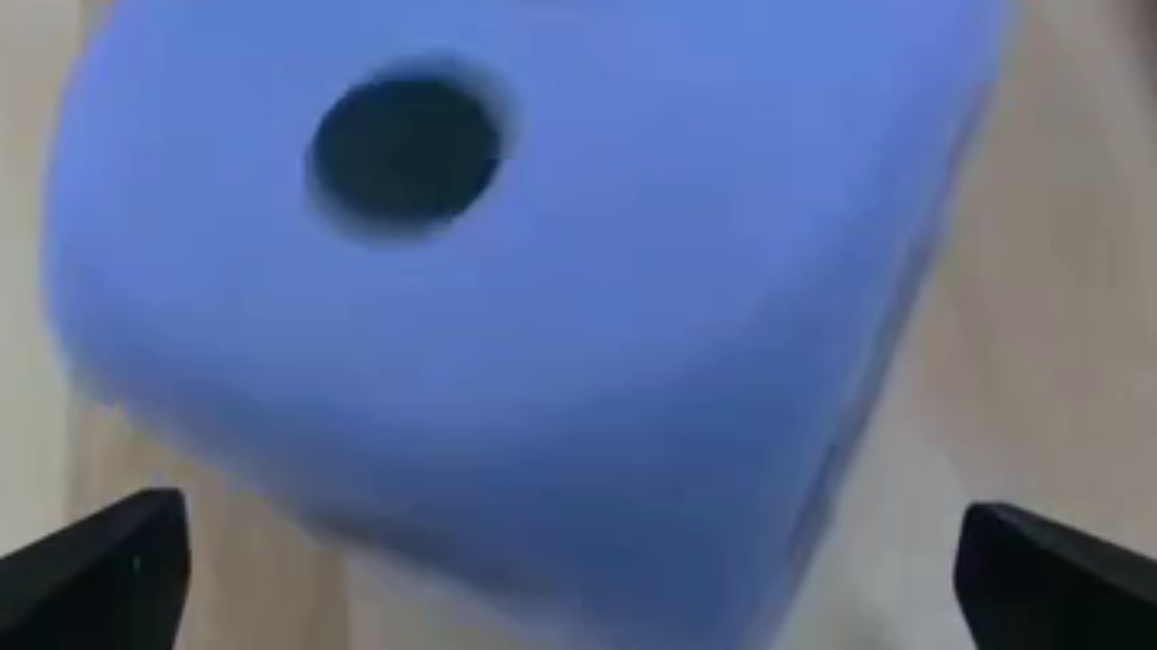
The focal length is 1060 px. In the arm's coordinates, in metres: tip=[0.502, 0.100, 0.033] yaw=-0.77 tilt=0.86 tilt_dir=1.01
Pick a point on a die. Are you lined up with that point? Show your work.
Die: at (511, 196)
Going straight down, the gripper lands at: (580, 538)
Offset right in the image ~ 0.001 m
Offset up in the image ~ 0.018 m
Image right, in the arm's axes = (cos(yaw), sin(yaw)) = (cos(-0.77), sin(-0.77)) = (0.718, -0.696)
Image up, in the arm's axes = (-sin(yaw), cos(yaw)) = (0.696, 0.718)
Move = offset right * image right + offset up * image up = 0.001 * (0.718, -0.696) + 0.018 * (0.696, 0.718) = (0.013, 0.012) m
Goal = tip + move = (0.502, 0.100) + (0.013, 0.012) = (0.515, 0.112) m
Length of the move = sqrt(0.013**2 + 0.012**2) = 0.018 m
Lined up (within 0.02 m)? 0.018 < 0.02, so yes
